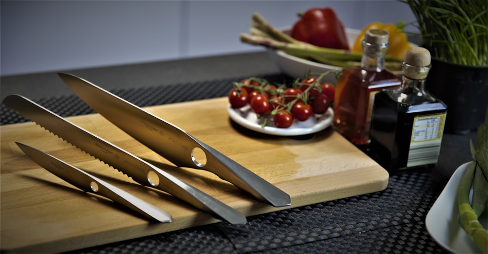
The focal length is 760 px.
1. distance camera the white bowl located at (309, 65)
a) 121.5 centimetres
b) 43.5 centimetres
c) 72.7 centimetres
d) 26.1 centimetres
a)
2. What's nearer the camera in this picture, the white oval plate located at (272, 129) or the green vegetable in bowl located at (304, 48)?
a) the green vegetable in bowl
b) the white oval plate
b)
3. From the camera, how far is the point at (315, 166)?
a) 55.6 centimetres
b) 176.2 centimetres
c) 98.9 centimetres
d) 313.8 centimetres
c)
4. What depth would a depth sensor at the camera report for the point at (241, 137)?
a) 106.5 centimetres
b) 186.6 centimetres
a)
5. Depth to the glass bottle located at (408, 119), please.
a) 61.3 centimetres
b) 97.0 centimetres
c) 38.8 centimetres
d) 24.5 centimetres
b)
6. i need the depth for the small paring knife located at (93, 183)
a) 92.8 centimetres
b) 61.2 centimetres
a)
